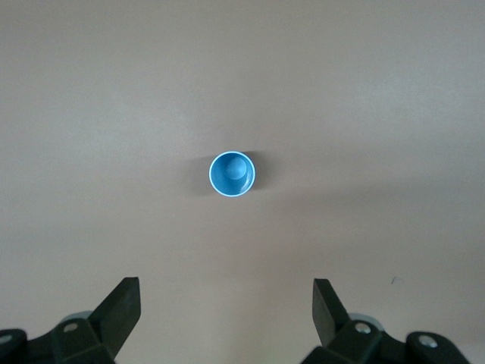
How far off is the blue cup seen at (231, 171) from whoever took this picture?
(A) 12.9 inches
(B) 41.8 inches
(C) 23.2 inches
(C) 23.2 inches
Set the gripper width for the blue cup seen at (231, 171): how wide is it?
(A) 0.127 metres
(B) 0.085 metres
(B) 0.085 metres
